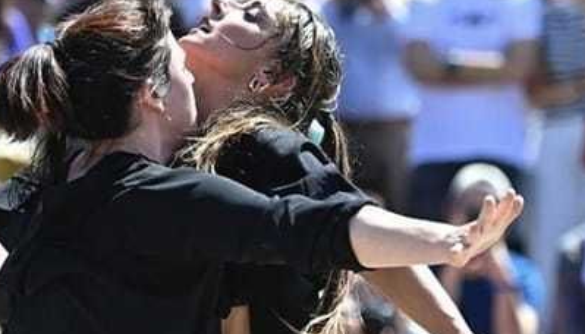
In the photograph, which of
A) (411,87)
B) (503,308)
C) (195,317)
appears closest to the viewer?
(195,317)

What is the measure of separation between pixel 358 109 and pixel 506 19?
0.83 meters

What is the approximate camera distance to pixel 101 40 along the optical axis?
296 inches

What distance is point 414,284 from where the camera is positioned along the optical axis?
8.27 meters

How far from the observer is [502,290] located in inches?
589

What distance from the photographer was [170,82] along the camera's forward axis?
7696mm

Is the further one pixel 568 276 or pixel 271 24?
pixel 568 276

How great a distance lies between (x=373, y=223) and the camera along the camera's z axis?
6855mm

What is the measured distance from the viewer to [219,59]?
8.56 m

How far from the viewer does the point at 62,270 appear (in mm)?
7318

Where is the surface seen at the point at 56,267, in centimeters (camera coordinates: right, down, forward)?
(-41, 17, 733)

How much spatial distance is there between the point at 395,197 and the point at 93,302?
10266 mm

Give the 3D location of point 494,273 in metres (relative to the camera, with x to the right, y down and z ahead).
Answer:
(0.71, 0.37, 14.91)

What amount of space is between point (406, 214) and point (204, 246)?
1022 centimetres

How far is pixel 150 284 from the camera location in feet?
24.1

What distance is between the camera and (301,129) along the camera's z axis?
27.8ft

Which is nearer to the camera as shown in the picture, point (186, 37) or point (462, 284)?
point (186, 37)

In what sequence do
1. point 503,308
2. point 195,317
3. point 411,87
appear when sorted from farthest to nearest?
point 411,87 > point 503,308 > point 195,317

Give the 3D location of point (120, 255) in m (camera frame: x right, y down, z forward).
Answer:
(-0.29, 0.15, 7.28)

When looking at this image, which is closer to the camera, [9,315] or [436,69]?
[9,315]

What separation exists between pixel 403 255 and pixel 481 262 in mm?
8024

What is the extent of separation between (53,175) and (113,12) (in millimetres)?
312

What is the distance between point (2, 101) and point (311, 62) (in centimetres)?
124
